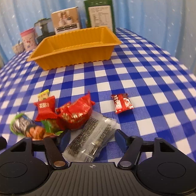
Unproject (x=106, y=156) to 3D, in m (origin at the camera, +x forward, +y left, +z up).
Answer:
(0.143, -0.013, -0.082)

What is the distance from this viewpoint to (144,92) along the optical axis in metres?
0.223

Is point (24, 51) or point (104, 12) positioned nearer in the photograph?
point (104, 12)

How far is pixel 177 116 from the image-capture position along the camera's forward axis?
0.562ft

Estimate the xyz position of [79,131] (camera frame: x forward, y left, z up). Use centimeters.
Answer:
(16.8, 2.9, -5.2)

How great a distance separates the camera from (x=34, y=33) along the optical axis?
0.539 metres

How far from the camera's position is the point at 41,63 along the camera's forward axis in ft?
0.975

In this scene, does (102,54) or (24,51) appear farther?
(24,51)

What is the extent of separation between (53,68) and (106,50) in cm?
16.8

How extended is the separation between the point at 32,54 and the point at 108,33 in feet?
0.865

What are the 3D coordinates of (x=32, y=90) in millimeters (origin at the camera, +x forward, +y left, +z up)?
(267, 175, 22)

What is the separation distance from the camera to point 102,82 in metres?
0.258

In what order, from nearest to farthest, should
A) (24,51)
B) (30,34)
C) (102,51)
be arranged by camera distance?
(102,51), (30,34), (24,51)

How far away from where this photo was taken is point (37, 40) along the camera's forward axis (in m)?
0.543

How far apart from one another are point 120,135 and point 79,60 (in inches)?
10.47

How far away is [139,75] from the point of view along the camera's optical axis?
264 millimetres

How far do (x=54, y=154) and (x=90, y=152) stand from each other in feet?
0.254

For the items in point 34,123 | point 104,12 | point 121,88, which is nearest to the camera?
point 34,123

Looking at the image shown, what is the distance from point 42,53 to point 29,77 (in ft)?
0.336

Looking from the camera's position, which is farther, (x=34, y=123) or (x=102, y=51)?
(x=102, y=51)

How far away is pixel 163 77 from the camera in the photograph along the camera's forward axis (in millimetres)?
252

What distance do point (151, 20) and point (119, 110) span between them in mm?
819

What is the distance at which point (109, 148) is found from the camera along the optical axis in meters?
0.151
